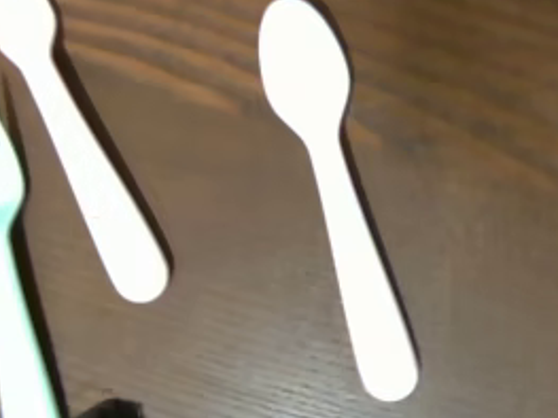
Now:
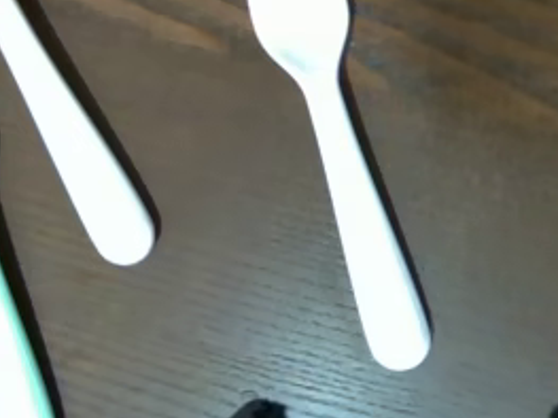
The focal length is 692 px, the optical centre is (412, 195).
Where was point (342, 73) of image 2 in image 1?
[343, 132]
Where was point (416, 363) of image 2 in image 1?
[405, 395]
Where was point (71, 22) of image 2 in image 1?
[101, 83]
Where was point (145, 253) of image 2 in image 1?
[159, 292]
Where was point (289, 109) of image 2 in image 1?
[295, 163]
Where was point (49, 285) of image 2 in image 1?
[69, 321]
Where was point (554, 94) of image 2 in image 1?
[529, 153]
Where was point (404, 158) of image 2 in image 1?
[396, 208]
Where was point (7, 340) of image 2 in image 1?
[27, 371]
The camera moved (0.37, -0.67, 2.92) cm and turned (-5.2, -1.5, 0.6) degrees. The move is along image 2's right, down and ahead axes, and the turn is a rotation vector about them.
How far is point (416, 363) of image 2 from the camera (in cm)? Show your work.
Match in image 1: (405, 395)
Lens distortion: small
Corrected for the turn = (405, 395) rotated by (5.2, 1.5, -0.6) degrees = (425, 328)
Parallax in y = 328 - 363 = -35 px
Pixels from centre = 328 - 195 = 133 px
Depth = (focal length * move down - pixels from centre * move ahead) / parallax = (692 * (-0.67) - 133 * 2.92) / (-35) = (-463.64 - 388.36) / (-35) = -852 / (-35) = 24.3 cm
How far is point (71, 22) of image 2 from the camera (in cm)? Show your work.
Match in image 1: (101, 83)
Lens distortion: small
Corrected for the turn = (101, 83) rotated by (5.2, 1.5, -0.6) degrees = (115, 22)
Parallax in x = 115 - 71 = 44 px
Pixels from centre = 115 - 412 = -297 px
Depth = (focal length * move right - pixels from centre * move ahead) / parallax = (692 * 0.37 - (-297) * 2.92) / 44 = (256.04 - (-867.24)) / 44 = 1123.28 / 44 = 25.5 cm
